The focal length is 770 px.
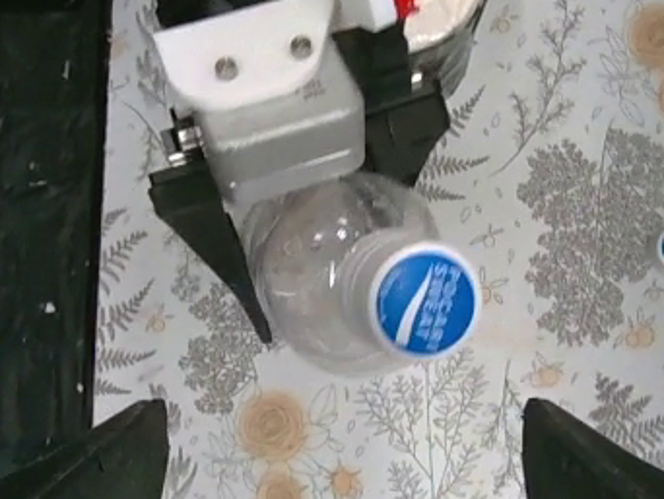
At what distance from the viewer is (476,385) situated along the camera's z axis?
0.436 meters

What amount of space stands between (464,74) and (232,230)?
0.238 meters

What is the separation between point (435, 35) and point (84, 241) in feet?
0.807

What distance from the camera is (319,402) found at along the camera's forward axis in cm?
44.2

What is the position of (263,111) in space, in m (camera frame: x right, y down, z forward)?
(-0.017, -0.034, 0.195)

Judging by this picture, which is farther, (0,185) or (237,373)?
(0,185)

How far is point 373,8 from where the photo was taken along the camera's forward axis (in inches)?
7.48

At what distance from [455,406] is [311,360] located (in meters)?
0.222

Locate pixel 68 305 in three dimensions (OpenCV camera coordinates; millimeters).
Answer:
(-160, 35, 467)

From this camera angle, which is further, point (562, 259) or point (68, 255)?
point (68, 255)

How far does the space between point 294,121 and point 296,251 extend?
0.043 m

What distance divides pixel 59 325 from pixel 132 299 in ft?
0.162

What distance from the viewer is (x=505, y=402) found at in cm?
43.3

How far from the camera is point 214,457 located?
0.442 meters

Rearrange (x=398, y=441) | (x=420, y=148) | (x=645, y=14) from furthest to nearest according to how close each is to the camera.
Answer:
(x=645, y=14), (x=398, y=441), (x=420, y=148)

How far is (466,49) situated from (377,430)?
0.713 feet

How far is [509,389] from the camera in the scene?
0.434 m

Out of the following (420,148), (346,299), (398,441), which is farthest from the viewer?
(398,441)

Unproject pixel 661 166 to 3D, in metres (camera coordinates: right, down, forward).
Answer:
(0.193, -0.048, 0.448)

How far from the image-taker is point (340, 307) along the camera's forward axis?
0.202 m

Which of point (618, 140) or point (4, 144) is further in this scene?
point (4, 144)

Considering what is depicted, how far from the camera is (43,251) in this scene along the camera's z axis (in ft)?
1.554

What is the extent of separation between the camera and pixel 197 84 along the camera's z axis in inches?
7.72
